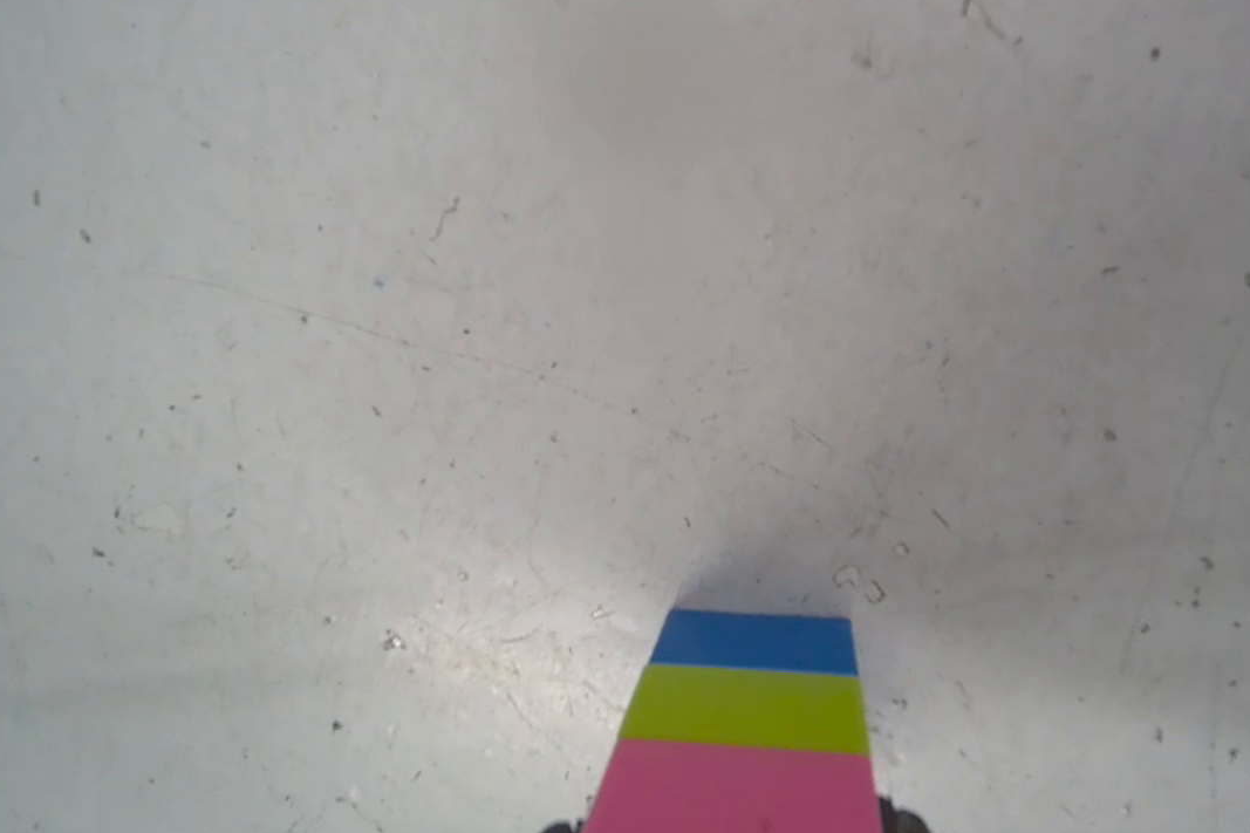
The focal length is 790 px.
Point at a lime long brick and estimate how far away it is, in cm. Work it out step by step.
Pixel: (690, 704)
Edges: (632, 699), (864, 715)
Span in the image = √((864 − 632)² + (715 − 699)²) = 233 px
Real span ≈ 3.3 cm
Distance from the camera = focal length × real span / span in the image = 790 × 3.3 / 233 = 11.2 cm
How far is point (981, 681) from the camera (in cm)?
13.2
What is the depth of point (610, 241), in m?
0.127
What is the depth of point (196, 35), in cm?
12.8
